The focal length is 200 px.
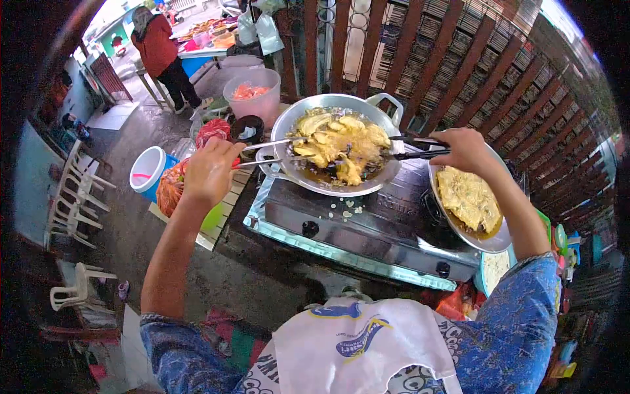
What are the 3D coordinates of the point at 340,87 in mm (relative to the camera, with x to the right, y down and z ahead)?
(119, -791, 1194)

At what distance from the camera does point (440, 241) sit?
506 mm

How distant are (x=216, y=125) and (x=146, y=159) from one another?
0.414 metres

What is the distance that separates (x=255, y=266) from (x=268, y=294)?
202 mm

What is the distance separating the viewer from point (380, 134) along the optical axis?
507 millimetres

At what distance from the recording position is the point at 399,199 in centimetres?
54.7

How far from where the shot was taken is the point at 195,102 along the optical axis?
1628 millimetres

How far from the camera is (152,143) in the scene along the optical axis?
1.770 meters

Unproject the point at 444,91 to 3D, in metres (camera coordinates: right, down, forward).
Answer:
(0.795, -0.741, 0.987)

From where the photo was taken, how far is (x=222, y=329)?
1060 mm

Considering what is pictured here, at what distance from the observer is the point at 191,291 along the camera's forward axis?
1.158m

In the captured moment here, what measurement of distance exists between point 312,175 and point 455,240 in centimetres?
44.9

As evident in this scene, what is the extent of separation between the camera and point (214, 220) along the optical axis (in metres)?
0.829

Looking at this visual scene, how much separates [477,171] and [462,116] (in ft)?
3.951

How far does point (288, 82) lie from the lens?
121.9cm

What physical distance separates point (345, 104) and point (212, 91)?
2017 mm

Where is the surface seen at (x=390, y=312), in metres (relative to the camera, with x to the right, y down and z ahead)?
(0.094, 0.150, 0.239)
